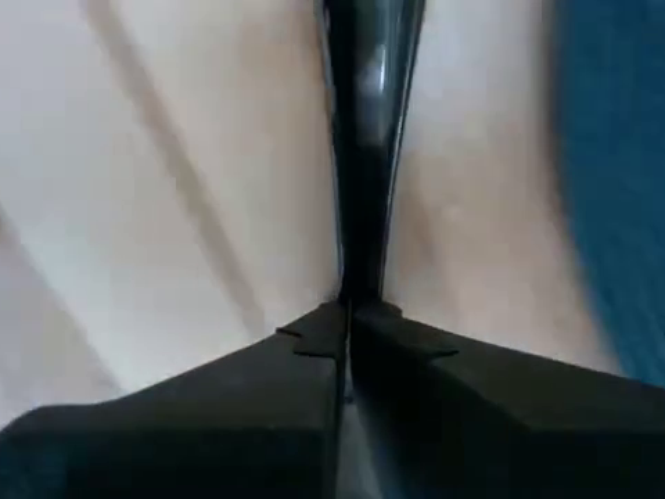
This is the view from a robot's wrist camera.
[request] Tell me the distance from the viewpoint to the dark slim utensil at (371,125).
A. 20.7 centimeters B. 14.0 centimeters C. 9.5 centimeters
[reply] C.
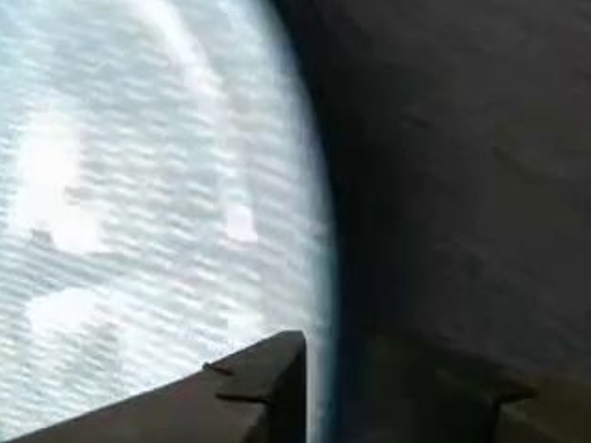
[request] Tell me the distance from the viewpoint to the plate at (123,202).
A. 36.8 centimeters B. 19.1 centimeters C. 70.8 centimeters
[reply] B.
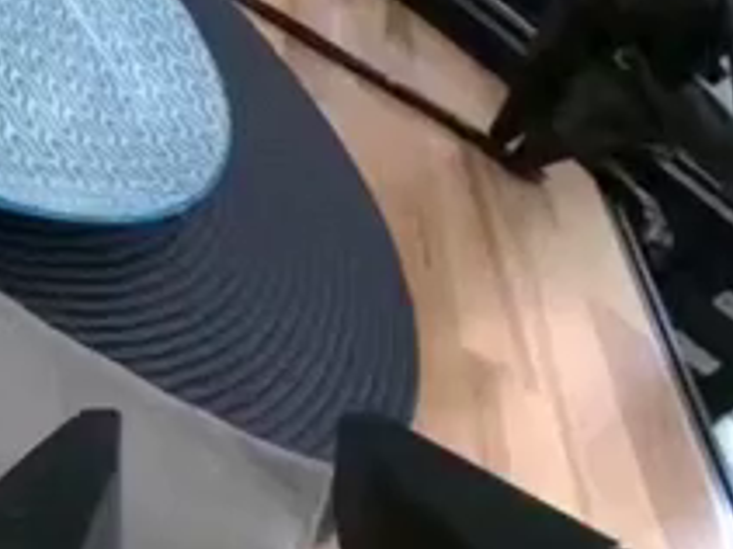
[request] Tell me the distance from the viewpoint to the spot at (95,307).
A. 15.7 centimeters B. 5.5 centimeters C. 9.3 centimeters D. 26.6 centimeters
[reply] D.
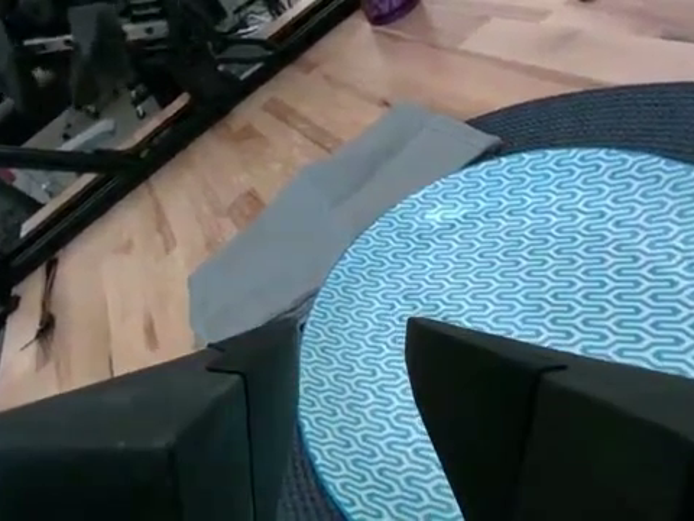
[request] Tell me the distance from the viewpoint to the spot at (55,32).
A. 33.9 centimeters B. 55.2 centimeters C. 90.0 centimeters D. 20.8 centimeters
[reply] A.
